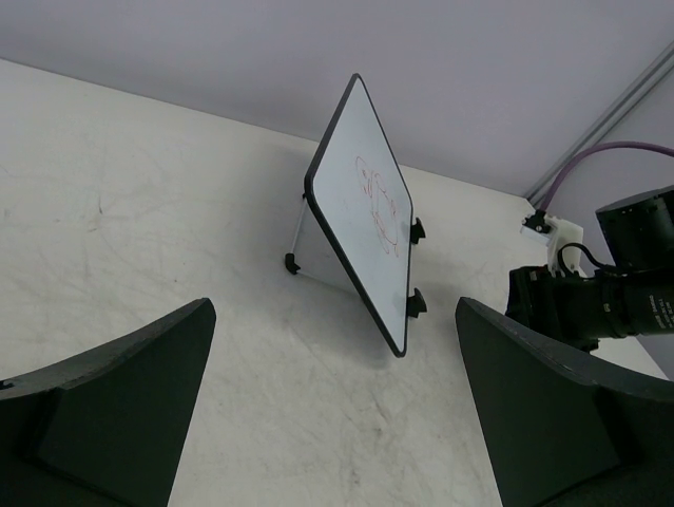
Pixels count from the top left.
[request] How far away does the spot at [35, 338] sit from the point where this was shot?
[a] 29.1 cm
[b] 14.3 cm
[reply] a
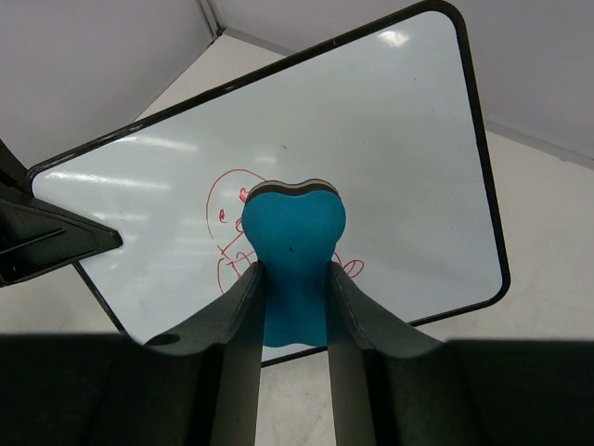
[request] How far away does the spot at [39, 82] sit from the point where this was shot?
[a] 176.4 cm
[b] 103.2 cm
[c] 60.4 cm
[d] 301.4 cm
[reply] c
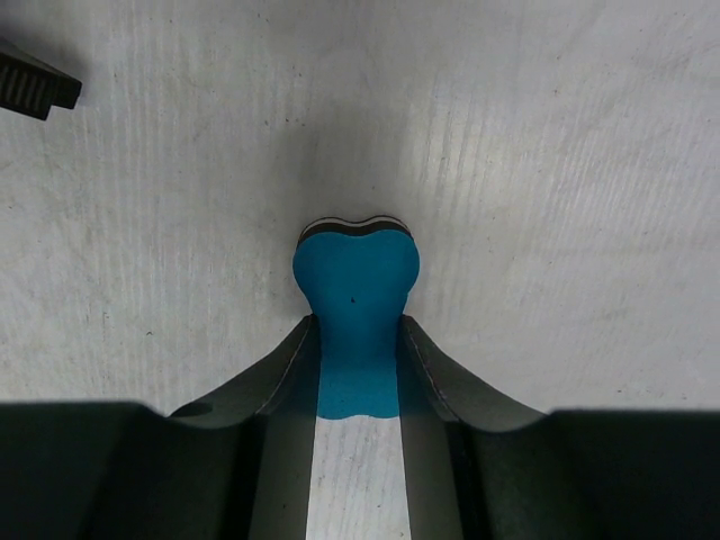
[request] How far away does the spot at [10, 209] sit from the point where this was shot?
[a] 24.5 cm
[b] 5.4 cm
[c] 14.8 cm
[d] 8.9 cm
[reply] c
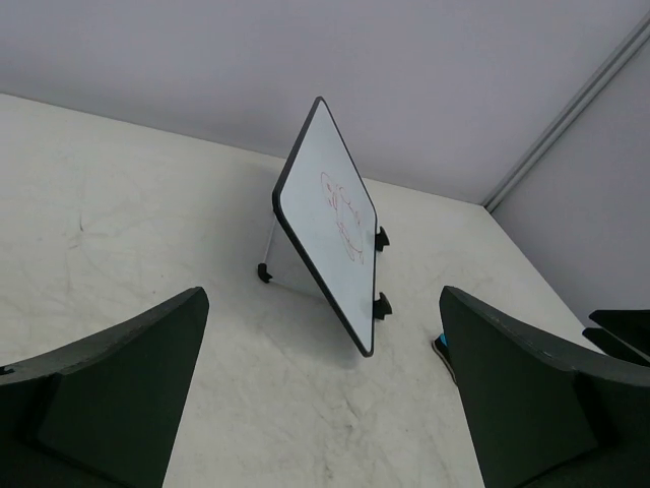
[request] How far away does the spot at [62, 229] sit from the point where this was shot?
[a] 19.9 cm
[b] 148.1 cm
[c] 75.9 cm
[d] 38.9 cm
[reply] d
